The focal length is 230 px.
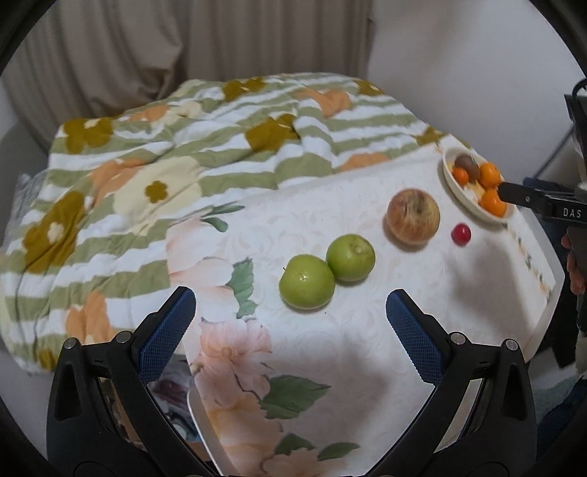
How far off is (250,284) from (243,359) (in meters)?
0.09

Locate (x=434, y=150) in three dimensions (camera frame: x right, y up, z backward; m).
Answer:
(0.326, 0.170, -0.423)

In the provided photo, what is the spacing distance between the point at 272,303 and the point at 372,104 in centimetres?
95.2

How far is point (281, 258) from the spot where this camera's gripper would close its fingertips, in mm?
133

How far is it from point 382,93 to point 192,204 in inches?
40.81

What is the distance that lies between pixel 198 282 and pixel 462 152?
21.59 inches

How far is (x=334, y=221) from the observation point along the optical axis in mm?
295

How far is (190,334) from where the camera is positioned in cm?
20.5

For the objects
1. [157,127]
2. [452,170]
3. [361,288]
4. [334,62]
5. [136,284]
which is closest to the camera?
[361,288]

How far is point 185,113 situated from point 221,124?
0.779 ft

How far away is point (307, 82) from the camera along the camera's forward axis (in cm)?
98.6

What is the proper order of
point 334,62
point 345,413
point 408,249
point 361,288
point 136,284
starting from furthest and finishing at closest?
point 334,62, point 136,284, point 408,249, point 361,288, point 345,413

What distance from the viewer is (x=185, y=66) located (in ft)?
2.90

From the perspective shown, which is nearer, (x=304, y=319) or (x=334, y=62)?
(x=304, y=319)

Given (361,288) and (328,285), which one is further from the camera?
(361,288)

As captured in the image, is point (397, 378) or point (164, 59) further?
point (164, 59)

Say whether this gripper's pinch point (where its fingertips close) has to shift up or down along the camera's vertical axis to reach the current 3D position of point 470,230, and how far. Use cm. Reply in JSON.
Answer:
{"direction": "up", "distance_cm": 2.6}

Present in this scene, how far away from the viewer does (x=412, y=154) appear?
420 mm

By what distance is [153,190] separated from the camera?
0.52 meters

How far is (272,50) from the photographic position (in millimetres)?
1012

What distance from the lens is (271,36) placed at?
930 mm

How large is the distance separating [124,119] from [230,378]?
37.46 inches

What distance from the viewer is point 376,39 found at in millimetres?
940

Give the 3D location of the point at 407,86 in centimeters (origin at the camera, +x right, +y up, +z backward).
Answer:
(62.7, 74.9, -94.4)

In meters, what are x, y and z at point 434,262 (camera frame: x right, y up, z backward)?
(0.193, -0.052, -0.261)

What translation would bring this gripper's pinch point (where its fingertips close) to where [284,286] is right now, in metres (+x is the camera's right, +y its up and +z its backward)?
(-0.007, -0.023, -0.075)

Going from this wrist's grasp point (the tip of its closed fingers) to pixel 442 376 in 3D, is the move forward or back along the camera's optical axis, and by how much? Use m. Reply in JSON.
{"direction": "back", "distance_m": 0.079}
